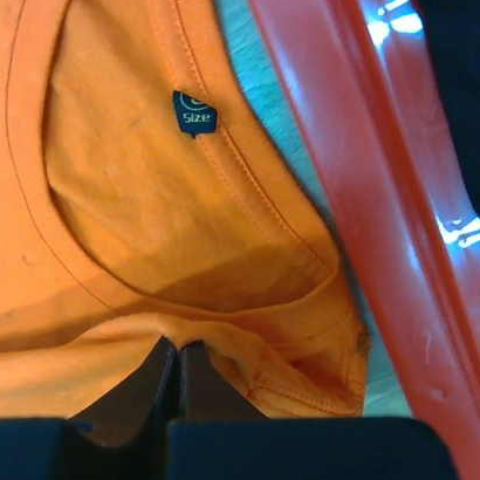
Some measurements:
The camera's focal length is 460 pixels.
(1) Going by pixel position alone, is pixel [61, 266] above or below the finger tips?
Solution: above
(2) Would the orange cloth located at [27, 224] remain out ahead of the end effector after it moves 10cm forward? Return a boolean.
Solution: false
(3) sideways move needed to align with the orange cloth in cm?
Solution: left 7.3cm
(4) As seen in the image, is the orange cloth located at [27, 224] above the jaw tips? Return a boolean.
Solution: true
